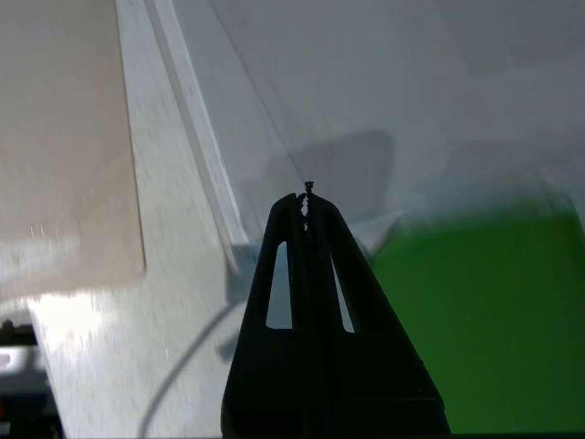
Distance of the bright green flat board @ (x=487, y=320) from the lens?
~43.8 cm
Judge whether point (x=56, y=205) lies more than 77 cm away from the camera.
No
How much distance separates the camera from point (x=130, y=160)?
~33.6 cm
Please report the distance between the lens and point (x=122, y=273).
~32.9 cm
